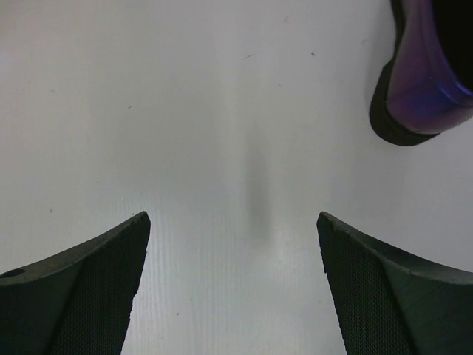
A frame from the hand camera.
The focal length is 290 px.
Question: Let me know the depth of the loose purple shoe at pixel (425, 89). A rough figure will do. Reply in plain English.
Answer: It's 24 centimeters away.

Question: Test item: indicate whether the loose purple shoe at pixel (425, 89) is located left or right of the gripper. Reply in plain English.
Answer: It's right for the loose purple shoe at pixel (425, 89).

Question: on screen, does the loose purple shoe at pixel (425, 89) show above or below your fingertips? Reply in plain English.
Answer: In the photo, the loose purple shoe at pixel (425, 89) is above the fingertips.

